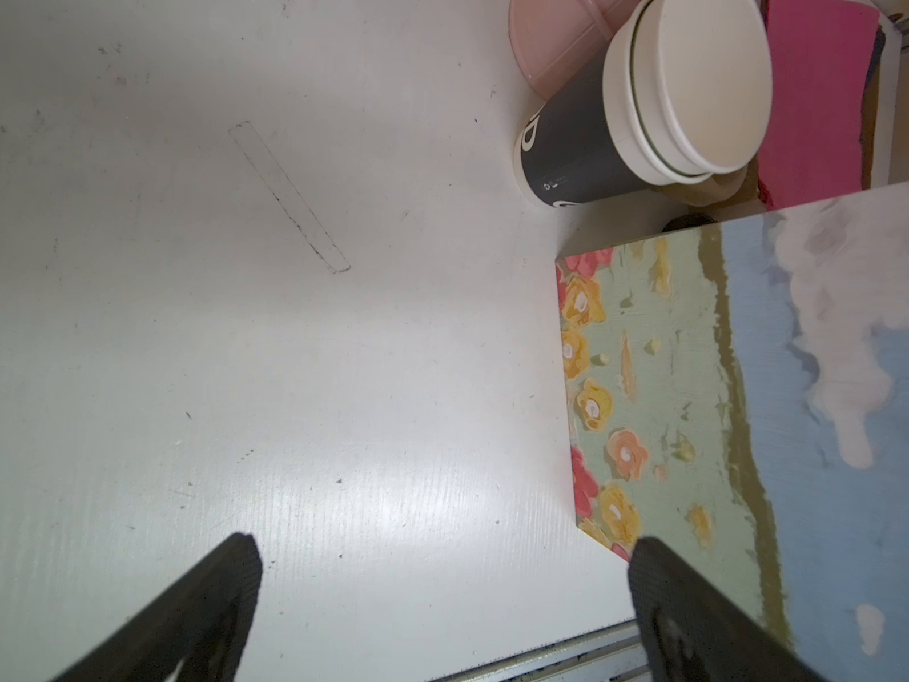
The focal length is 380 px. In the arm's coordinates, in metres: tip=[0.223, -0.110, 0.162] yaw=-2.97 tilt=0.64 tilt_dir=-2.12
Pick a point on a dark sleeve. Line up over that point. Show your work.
Dark sleeve: pixel (582, 143)
Spot straight below the gripper: (328, 434)
Error right in the picture ≈ 0.124 m
Error up in the picture ≈ 0.156 m
Picture right, in the arm's axes = (cos(yaw), sin(yaw)) = (cos(-2.97), sin(-2.97)) = (-0.985, -0.171)
Picture up, in the arm's axes = (-sin(yaw), cos(yaw)) = (0.171, -0.985)
Move = error right × picture right + error up × picture up = 0.124 × (-0.985, -0.171) + 0.156 × (0.171, -0.985) = (-0.095, -0.175) m
Target = tip + move = (0.223, -0.110) + (-0.095, -0.175) = (0.128, -0.285) m
Length of the move = √((-0.095)² + (-0.175)²) = 0.199 m
Lined up already (within 0.02 m)? 0.199 ≥ 0.02, so no
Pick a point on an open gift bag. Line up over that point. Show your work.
Open gift bag: pixel (788, 386)
Spot straight below the gripper: (328, 434)
Error right in the picture ≈ 0.173 m
Error up in the picture ≈ 0.032 m
Picture right, in the arm's axes = (cos(yaw), sin(yaw)) = (cos(-2.97), sin(-2.97)) = (-0.985, -0.171)
Picture up, in the arm's axes = (-sin(yaw), cos(yaw)) = (0.171, -0.985)
Move = error right × picture right + error up × picture up = 0.173 × (-0.985, -0.171) + 0.032 × (0.171, -0.985) = (-0.165, -0.061) m
Target = tip + move = (0.223, -0.110) + (-0.165, -0.061) = (0.058, -0.171) m
Length of the move = √((-0.165)² + (-0.061)²) = 0.176 m
Lined up already (within 0.02 m)? 0.176 ≥ 0.02, so no
